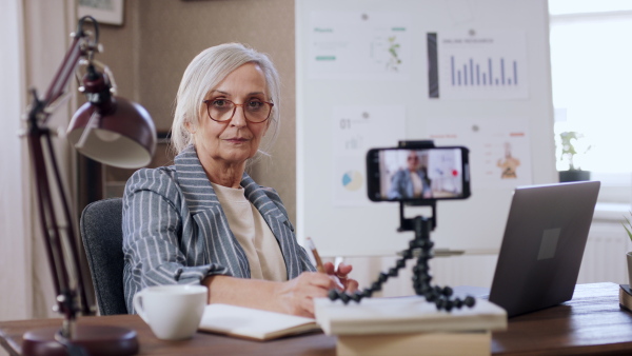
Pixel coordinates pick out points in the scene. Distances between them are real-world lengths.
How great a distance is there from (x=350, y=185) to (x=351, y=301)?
5.38ft

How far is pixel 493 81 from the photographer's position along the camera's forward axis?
256 centimetres

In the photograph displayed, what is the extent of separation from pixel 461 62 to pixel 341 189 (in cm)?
66

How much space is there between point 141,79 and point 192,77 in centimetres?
193

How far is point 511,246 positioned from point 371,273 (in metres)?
2.14

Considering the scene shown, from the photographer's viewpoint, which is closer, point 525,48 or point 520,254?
point 520,254

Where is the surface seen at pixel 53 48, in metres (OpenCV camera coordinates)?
(-1.05, -0.52, 2.71)

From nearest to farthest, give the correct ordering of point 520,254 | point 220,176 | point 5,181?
1. point 520,254
2. point 220,176
3. point 5,181

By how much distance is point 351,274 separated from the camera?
3.20m

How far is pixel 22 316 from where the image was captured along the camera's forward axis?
2543 mm

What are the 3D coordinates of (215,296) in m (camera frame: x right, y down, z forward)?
(-0.17, 0.20, 1.15)

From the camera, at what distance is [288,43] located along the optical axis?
3244 mm

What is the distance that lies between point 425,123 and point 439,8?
1.45 ft

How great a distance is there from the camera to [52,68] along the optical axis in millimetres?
2707

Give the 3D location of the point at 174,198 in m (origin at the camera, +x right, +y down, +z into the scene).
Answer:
(-0.29, 0.04, 1.37)

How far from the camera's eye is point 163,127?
3.29 m

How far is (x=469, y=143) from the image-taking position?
2539 millimetres

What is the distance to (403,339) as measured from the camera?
2.55 feet

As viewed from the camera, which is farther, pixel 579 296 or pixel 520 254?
pixel 579 296

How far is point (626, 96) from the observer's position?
341 centimetres

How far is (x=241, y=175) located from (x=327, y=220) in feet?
2.88

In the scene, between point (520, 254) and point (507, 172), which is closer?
point (520, 254)

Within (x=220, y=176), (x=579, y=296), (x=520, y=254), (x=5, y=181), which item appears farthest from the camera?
(x=5, y=181)
